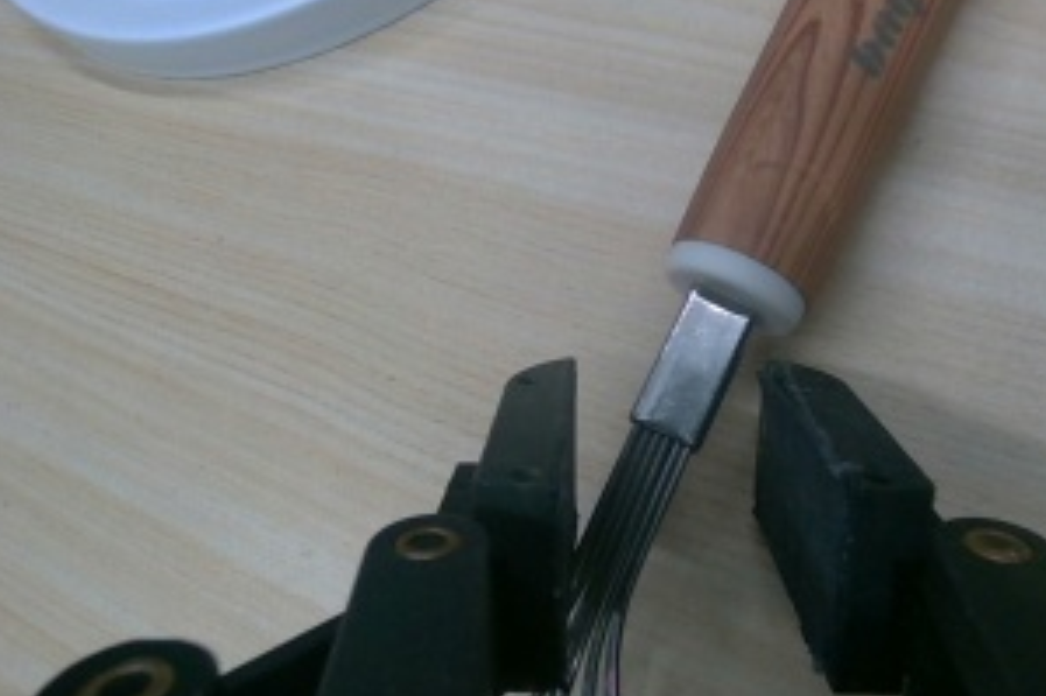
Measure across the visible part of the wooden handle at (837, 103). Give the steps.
Physical size: about 2.1 cm
Edge pixels: (755, 64), (891, 129)
Size in pixels = sqrt((891 - 755)^2 + (129 - 64)^2) = 151 px
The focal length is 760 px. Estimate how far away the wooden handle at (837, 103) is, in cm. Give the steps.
Depth = focal length * physical size / size in pixels = 760 * 2.1 / 151 = 10.6 cm
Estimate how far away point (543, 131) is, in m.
0.14
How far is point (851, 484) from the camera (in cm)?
6.9
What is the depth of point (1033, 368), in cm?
10.6
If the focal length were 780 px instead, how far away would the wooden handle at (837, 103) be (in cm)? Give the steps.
Depth = focal length * physical size / size in pixels = 780 * 2.1 / 151 = 10.8 cm
